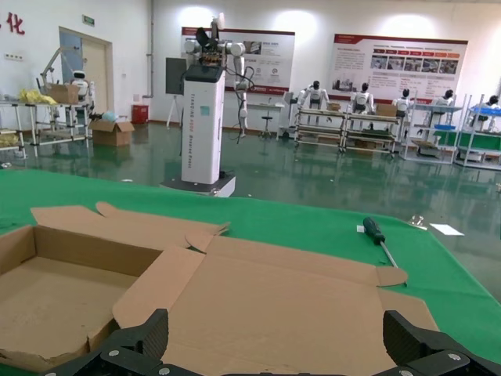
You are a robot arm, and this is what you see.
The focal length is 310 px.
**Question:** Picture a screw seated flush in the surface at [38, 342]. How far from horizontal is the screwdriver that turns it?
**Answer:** 86°

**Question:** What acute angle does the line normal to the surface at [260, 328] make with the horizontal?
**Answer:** 89°

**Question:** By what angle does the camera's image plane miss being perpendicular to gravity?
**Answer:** 71°

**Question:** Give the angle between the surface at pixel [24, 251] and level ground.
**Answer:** 84°

